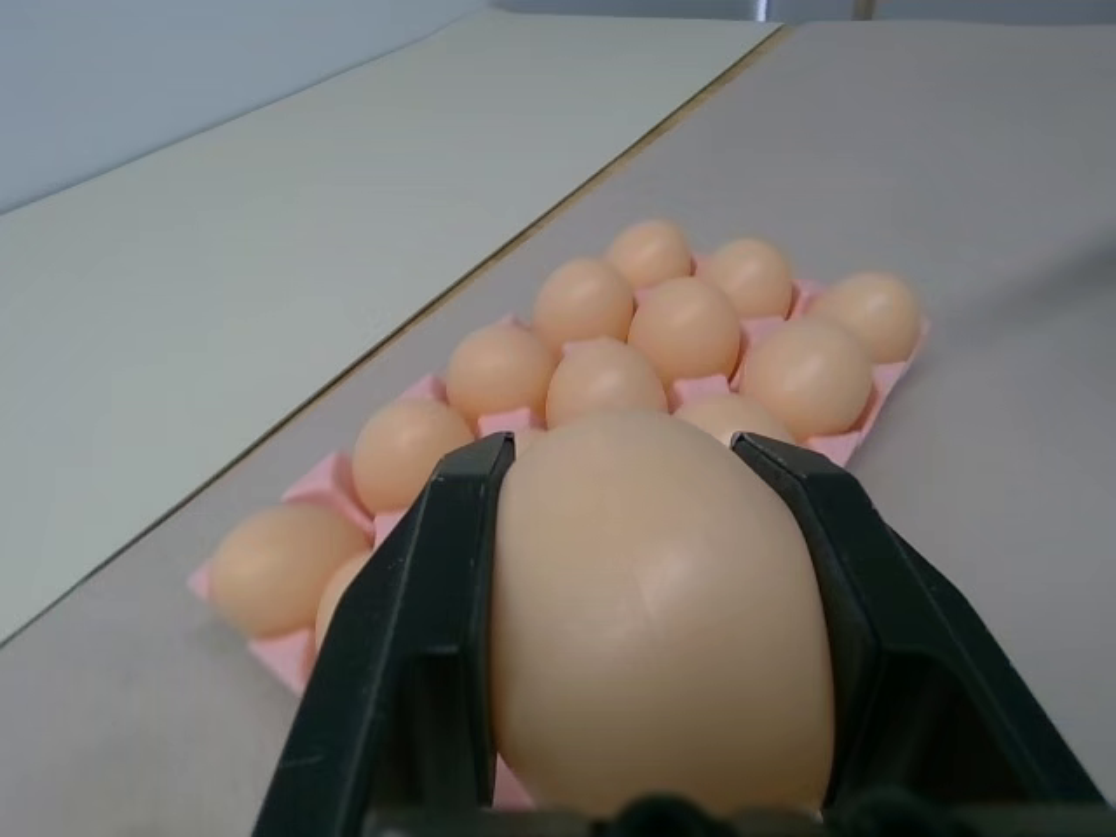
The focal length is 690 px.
Operator: If one sentence says the pale-pink egg carton at 326,483 is not left of centre and another says the pale-pink egg carton at 326,483 is not right of centre, which sentence is wrong, the first or the second?
Robot: The first
Operator: Which way, right or left, should you tell someone standing in front of the camera and facing it to turn so the tan-orange egg at 272,565 is straight ahead?
Robot: Right
